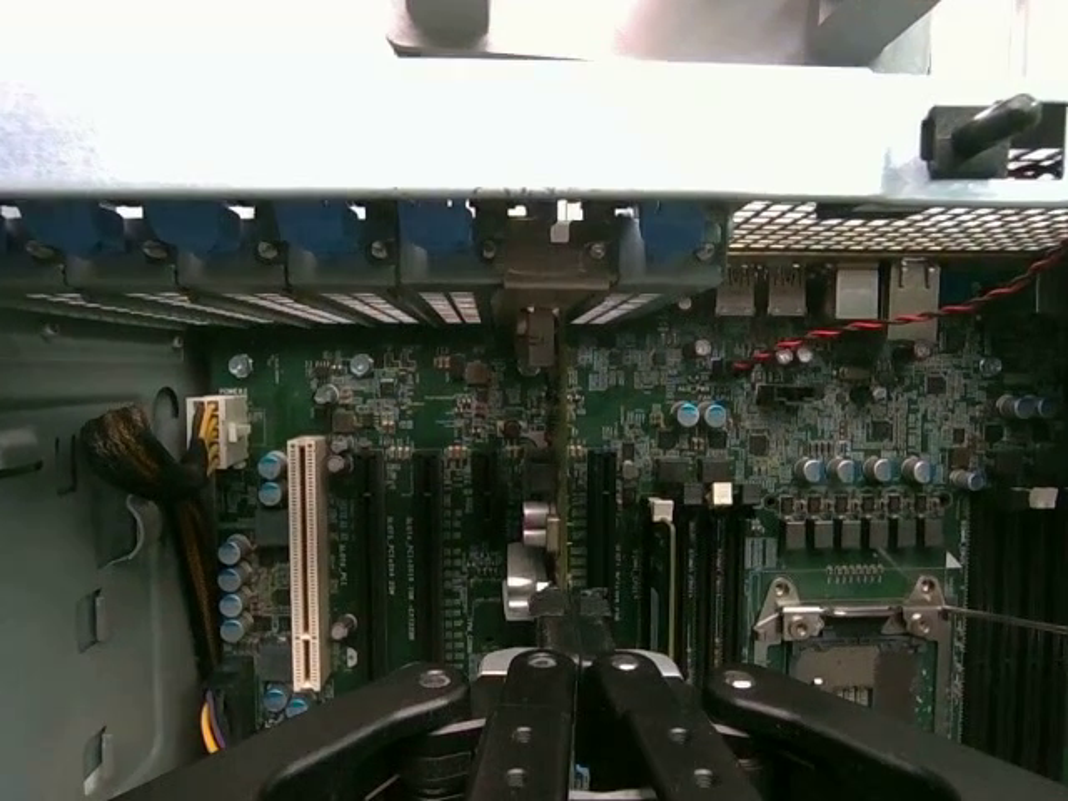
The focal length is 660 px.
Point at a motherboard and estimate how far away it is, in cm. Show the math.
Pixel: (765, 509)
Endpoints: (215, 493), (971, 504)
Apparent span = sqrt((971 - 215)**2 + (504 - 493)**2) = 756 px
Physical span ~ 27.6 cm
Distance = focal length * physical span / apparent span = 660 * 27.6 / 756 = 24.1 cm
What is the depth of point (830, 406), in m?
0.238
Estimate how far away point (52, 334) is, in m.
0.156
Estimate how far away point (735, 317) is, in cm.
23.2
